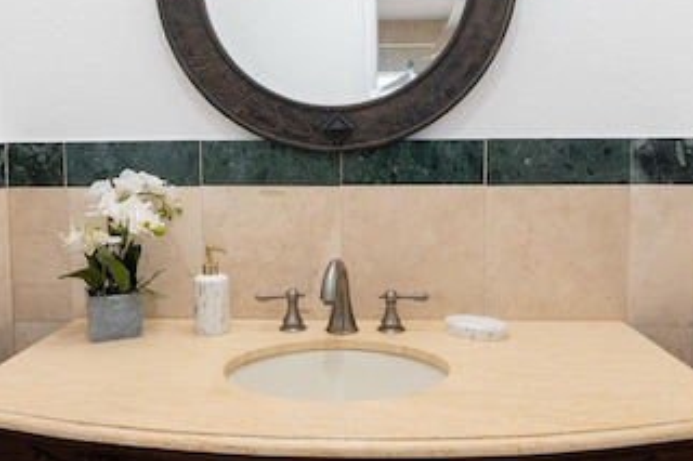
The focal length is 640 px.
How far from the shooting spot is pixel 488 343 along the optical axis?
1214mm

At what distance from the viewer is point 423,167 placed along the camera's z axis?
1.29 m

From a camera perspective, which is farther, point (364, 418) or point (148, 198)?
point (148, 198)

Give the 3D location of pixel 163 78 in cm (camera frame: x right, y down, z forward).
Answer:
(-38, -32, 130)

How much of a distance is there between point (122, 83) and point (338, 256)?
0.58 metres

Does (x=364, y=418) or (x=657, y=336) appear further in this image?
(x=657, y=336)

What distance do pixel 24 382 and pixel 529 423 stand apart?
770mm

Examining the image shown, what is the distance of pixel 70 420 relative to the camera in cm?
89

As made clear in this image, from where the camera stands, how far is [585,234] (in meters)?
1.31

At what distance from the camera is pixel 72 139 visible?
1.33 meters

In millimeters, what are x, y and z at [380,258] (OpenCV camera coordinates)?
(69, 55, 1327)

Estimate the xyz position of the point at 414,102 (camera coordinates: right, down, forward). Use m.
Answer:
(0.14, -0.26, 1.26)

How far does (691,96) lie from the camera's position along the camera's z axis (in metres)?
1.27

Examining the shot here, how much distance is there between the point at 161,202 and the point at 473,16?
72 cm

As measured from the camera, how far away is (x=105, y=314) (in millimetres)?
1212

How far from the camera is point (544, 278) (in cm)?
132

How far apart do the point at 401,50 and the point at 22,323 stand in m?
1.00

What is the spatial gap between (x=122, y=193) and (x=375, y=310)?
0.56 m

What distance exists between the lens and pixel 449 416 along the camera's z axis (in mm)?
898

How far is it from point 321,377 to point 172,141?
567mm
